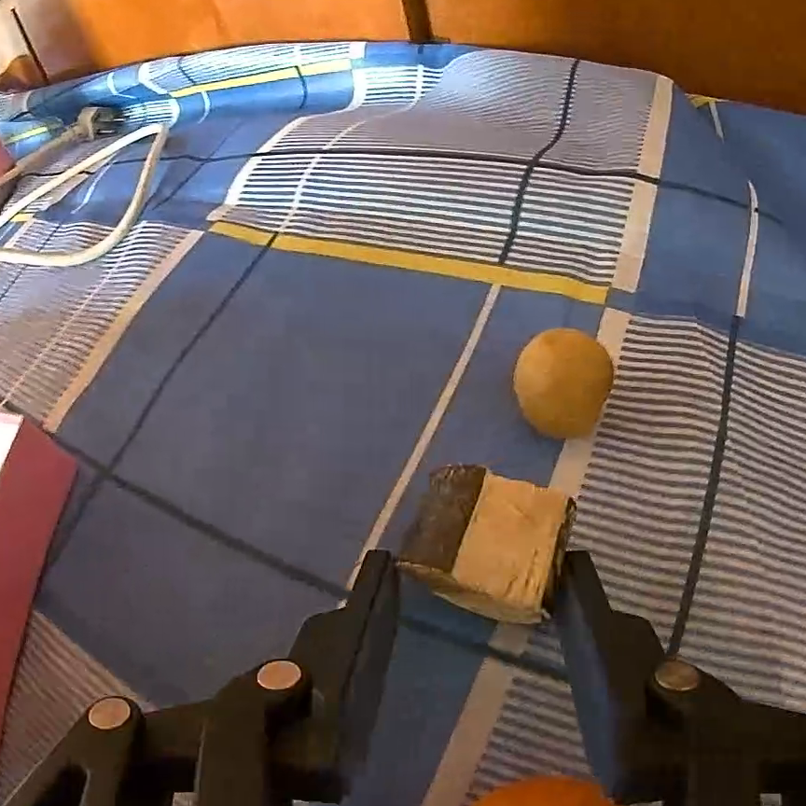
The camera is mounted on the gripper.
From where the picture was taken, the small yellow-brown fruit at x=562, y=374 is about 14 cm away.
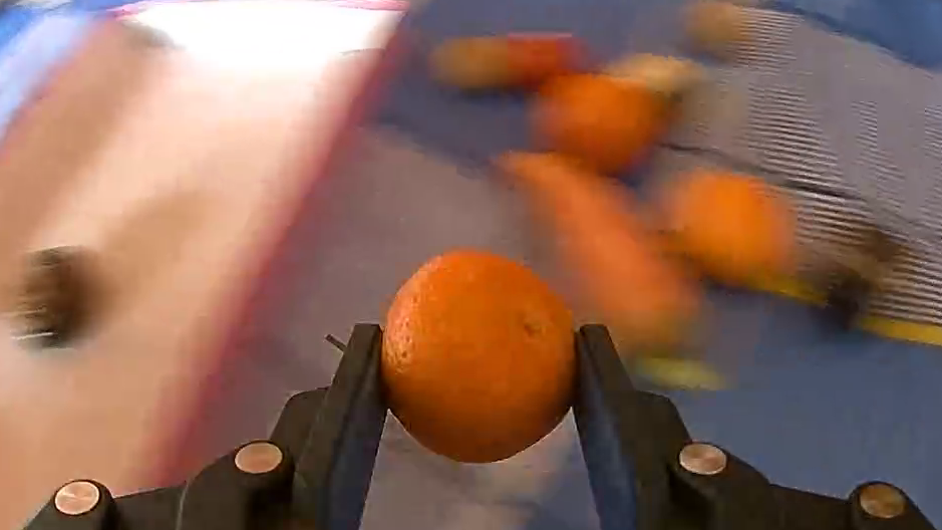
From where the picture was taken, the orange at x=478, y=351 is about 10 cm away.
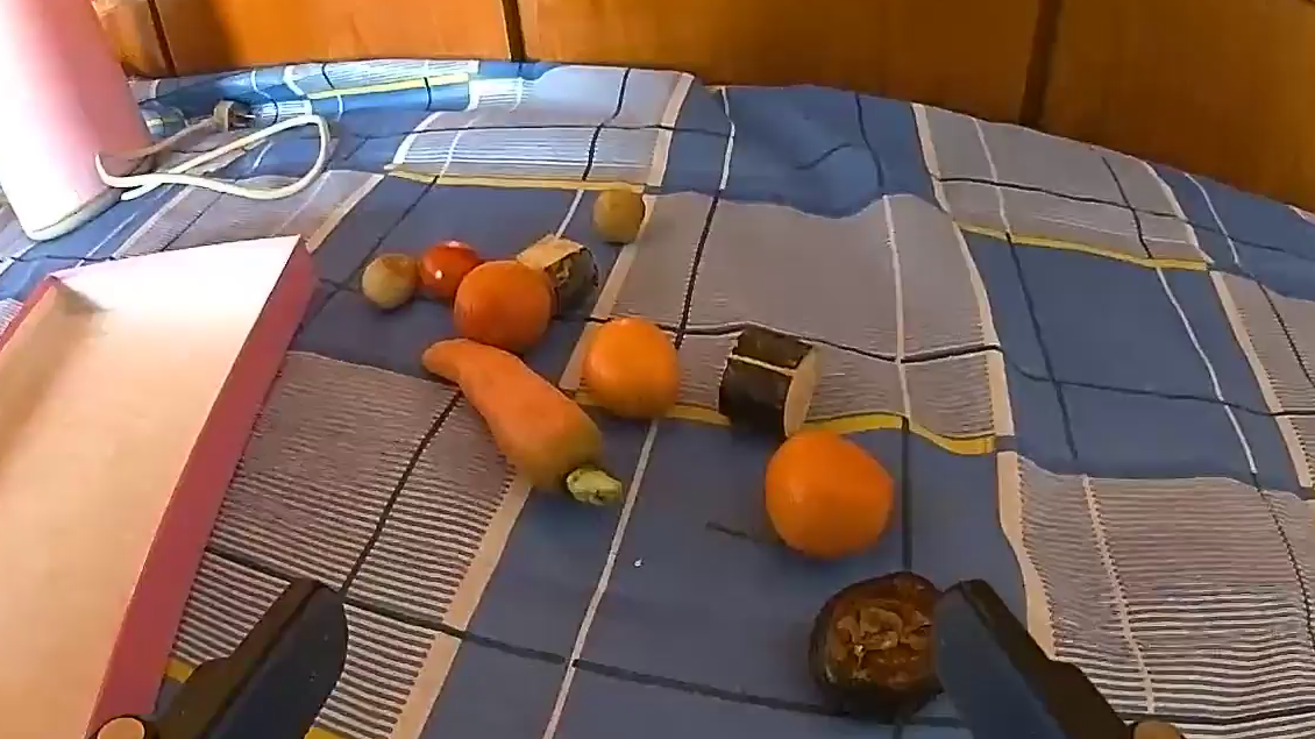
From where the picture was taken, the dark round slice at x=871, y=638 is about 17 cm away.
